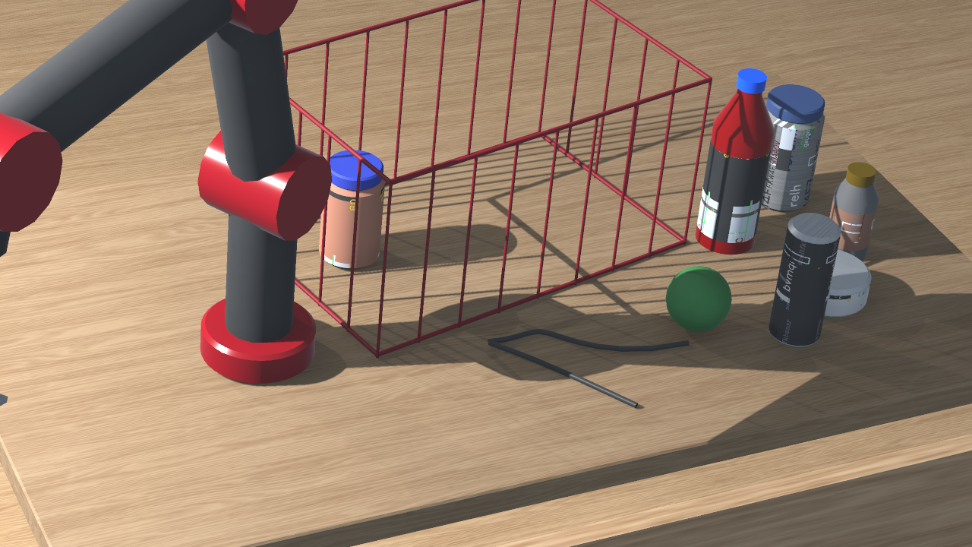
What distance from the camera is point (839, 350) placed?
8.302ft

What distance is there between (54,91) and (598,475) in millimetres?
666

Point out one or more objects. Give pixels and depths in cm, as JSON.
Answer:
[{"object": "jar", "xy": [793, 146], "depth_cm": 268.4}]

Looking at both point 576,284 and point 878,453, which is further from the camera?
point 878,453

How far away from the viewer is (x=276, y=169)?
2.280 m

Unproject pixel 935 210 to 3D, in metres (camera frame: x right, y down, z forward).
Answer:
(0.804, -0.112, 4.456)

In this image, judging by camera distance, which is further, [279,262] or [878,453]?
[878,453]

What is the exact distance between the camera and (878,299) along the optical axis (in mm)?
2613

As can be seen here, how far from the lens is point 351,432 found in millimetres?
2349

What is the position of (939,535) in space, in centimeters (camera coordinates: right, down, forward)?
(39.9, 23.1, 218.8)

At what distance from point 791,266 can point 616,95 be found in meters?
2.244

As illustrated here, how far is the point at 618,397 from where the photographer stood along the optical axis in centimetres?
242.5

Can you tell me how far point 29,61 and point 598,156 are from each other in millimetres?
2115

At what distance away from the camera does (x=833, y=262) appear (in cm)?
248.0

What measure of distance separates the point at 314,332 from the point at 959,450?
0.647 m

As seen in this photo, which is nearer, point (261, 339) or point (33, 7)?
point (261, 339)

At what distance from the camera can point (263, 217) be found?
7.520 ft

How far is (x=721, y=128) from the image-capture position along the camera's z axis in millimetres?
2589
